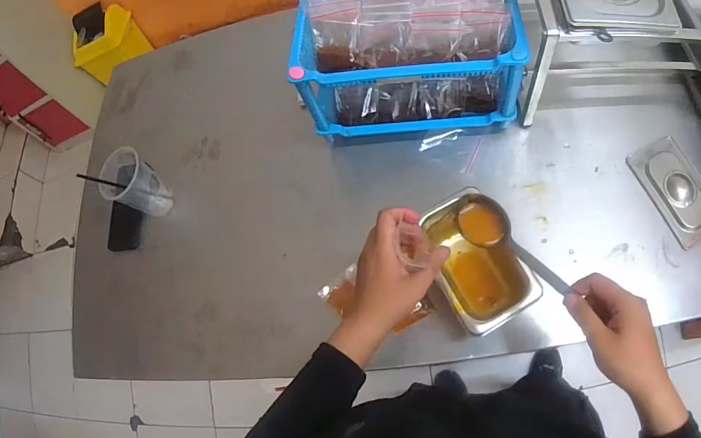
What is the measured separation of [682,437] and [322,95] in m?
0.658

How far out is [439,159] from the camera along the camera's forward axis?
0.673 meters

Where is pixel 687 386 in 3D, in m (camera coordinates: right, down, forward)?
(1.139, 0.583, 1.118)

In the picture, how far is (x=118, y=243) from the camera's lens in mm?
752

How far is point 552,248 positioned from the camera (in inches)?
23.33

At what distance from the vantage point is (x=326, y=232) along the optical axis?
2.225ft

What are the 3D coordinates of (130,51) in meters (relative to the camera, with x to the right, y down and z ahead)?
(-1.090, -0.790, 1.830)

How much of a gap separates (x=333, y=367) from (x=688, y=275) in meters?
0.541

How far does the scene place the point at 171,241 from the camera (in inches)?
28.97

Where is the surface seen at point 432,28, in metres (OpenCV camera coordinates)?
(0.100, -0.256, 0.545)

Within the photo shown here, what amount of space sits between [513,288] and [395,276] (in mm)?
239

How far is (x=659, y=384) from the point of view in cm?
28.2

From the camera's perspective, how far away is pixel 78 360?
705 mm

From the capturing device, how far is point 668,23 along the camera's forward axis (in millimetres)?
405

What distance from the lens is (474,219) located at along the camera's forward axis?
391 mm

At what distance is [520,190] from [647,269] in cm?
23.1

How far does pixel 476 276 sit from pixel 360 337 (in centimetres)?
23.7
